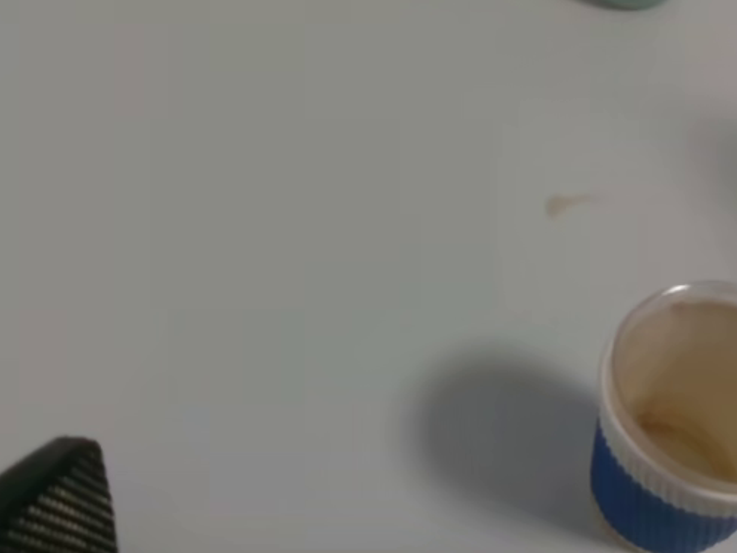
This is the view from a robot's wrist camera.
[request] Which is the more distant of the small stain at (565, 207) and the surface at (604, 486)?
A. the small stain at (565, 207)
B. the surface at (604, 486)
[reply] A. the small stain at (565, 207)
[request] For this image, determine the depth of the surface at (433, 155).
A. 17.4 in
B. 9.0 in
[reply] A. 17.4 in
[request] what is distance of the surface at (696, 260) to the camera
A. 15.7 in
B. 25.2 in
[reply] A. 15.7 in
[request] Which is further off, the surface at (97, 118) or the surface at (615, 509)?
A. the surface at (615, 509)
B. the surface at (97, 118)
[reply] B. the surface at (97, 118)
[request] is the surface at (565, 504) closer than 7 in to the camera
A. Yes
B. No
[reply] B. No
